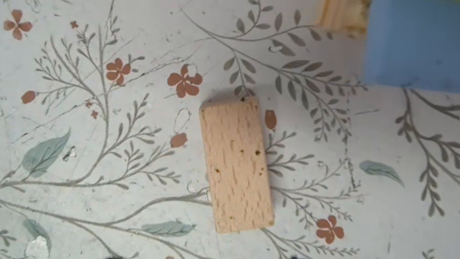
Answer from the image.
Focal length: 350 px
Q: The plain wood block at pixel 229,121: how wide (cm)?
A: about 2.8 cm
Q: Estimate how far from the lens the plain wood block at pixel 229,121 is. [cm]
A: about 17.0 cm
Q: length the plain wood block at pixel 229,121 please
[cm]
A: about 5.9 cm
